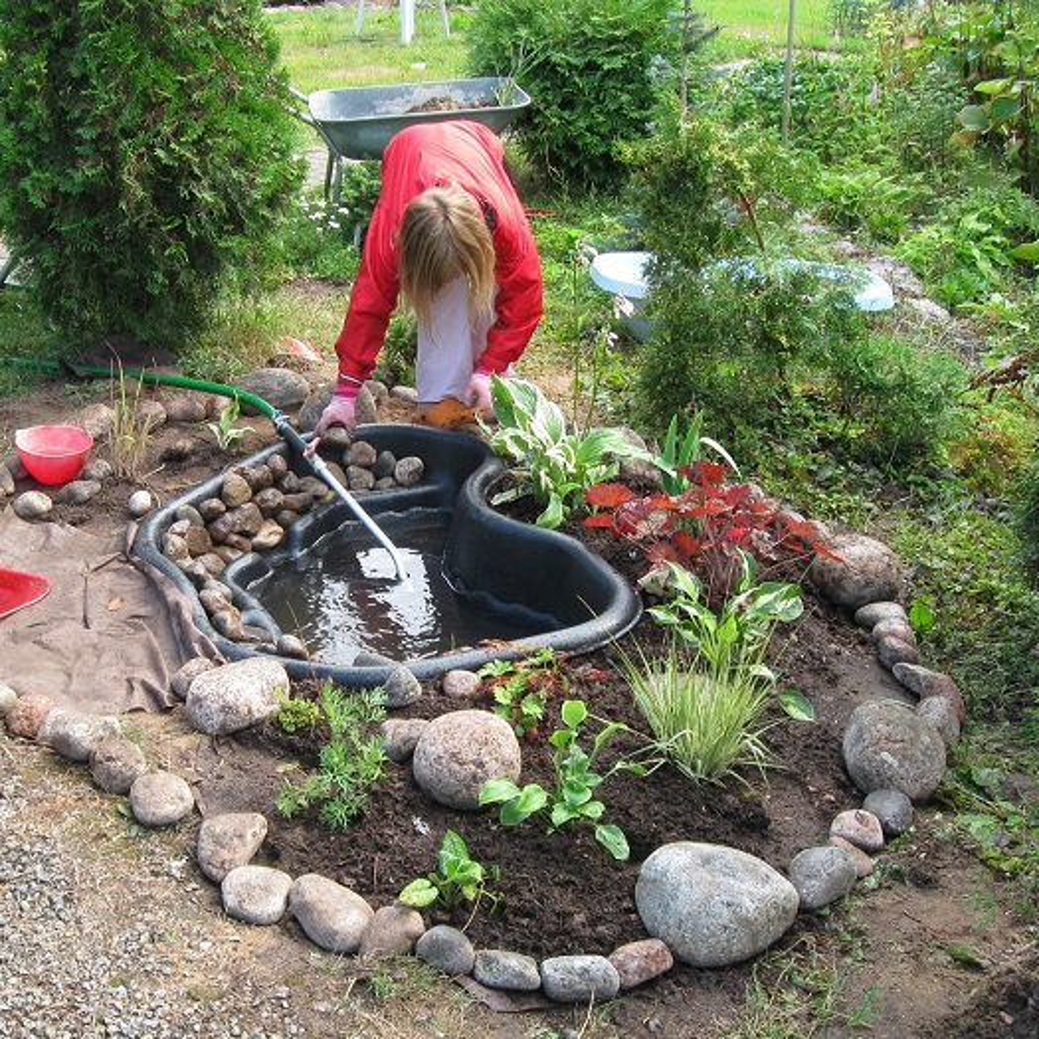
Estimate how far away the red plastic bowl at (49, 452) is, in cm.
478.5
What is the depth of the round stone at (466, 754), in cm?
326.2
